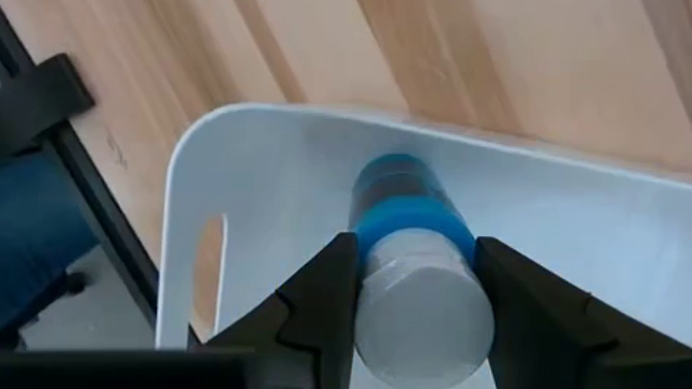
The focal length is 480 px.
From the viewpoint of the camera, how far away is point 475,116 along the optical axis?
18.2 cm

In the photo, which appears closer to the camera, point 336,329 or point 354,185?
point 336,329

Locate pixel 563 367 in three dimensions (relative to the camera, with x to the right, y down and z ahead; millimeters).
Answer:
(29, 23, 63)

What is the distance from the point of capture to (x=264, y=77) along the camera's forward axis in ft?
0.644

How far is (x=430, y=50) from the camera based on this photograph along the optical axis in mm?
179

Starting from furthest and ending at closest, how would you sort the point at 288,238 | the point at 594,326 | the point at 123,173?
the point at 123,173
the point at 288,238
the point at 594,326

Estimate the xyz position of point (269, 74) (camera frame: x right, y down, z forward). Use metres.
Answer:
(-0.031, -0.049, 0.195)

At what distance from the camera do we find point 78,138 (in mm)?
225

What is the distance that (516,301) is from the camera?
0.077 m

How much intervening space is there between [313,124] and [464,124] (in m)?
0.059

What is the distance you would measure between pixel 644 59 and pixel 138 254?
0.760 ft

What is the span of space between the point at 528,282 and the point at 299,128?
116 millimetres

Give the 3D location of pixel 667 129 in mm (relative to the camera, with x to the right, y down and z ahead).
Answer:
(119, -24, 168)

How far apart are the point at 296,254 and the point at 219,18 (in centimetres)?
10.1

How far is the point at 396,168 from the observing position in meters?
0.157

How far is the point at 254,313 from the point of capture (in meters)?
0.071

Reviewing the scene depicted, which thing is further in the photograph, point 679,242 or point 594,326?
point 679,242

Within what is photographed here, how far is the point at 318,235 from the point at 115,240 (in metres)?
0.107

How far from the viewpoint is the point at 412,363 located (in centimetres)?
8.8

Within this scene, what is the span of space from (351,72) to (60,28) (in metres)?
0.130

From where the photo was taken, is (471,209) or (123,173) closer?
(471,209)

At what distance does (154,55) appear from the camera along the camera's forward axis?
204mm

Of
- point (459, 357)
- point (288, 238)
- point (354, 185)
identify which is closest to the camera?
point (459, 357)
